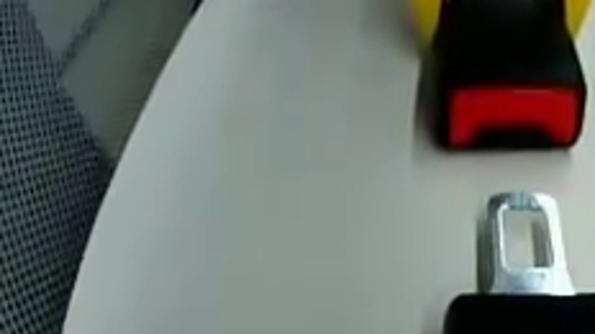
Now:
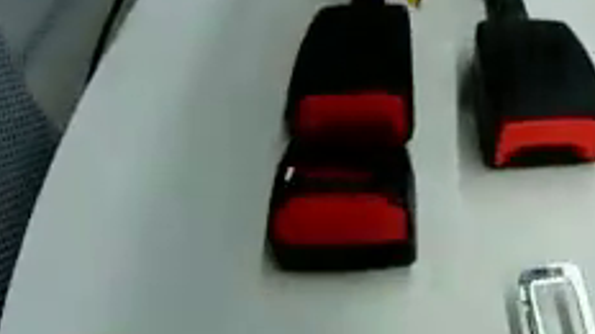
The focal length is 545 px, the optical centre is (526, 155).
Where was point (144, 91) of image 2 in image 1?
[218, 90]
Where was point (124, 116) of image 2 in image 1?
[194, 119]
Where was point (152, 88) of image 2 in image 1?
[227, 88]
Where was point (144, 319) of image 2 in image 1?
out of view
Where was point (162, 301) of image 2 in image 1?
out of view
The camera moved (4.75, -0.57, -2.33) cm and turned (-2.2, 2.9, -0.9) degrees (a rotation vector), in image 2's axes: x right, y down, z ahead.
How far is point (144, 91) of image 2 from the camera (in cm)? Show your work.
In image 1: (218, 90)
Lens distortion: too large to triangulate
Depth by eye: about 22.2 cm
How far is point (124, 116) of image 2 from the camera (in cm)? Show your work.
In image 1: (194, 119)
Lens distortion: too large to triangulate
Depth by eye: about 21.1 cm
